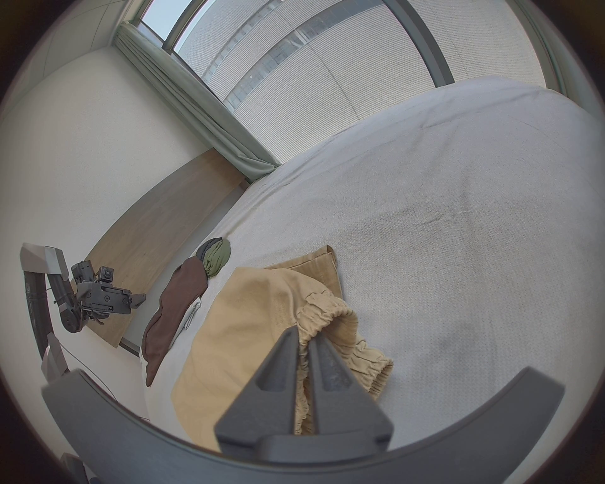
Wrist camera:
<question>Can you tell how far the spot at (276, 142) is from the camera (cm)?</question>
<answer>about 111.6 centimetres</answer>
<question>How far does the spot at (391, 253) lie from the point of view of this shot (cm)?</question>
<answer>about 14.7 centimetres</answer>
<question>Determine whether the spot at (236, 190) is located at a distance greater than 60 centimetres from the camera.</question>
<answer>yep</answer>
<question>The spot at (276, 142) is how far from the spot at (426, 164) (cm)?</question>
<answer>about 118.5 centimetres</answer>
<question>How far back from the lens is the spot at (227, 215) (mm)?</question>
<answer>about 945 millimetres</answer>
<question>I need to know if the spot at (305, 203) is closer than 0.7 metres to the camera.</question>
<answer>yep</answer>
